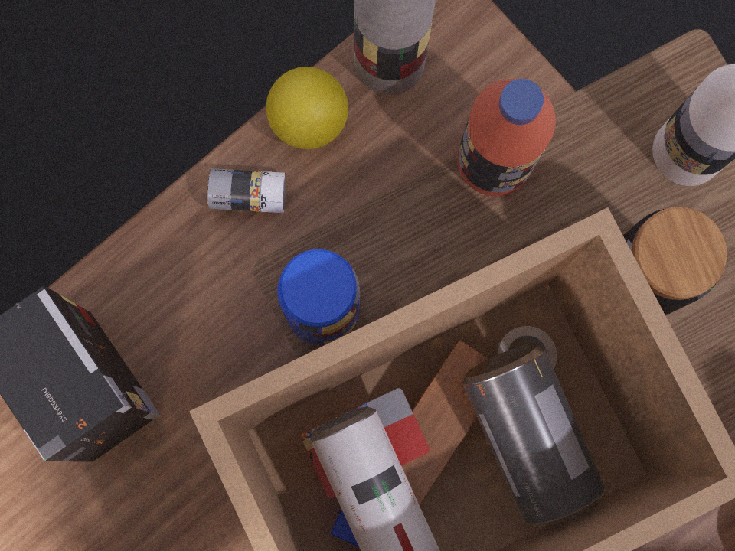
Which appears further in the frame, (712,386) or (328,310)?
(712,386)

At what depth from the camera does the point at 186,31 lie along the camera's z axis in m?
2.038

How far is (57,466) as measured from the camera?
39.04 inches

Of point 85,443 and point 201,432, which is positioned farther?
point 85,443

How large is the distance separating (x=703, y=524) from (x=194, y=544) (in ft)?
1.337

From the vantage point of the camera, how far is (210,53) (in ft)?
6.668

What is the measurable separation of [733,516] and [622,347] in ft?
0.703

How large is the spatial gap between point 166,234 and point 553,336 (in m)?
0.330

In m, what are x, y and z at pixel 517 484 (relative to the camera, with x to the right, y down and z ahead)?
(0.110, 0.153, 0.904)

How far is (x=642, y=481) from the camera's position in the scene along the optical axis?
961mm

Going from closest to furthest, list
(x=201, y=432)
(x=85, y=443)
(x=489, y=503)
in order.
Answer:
(x=201, y=432), (x=85, y=443), (x=489, y=503)

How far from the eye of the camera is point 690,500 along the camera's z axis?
30.50 inches

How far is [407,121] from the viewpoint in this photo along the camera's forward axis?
40.87 inches

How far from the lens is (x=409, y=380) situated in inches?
39.42

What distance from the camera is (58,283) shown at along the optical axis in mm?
1014

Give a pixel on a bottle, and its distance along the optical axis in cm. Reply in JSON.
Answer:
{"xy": [505, 136], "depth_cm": 89.2}

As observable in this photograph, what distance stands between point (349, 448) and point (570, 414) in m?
0.165

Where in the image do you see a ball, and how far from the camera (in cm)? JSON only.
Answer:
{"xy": [307, 108], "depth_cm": 97.1}

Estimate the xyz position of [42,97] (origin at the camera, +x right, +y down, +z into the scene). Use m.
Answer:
(-0.532, -0.291, 2.018)
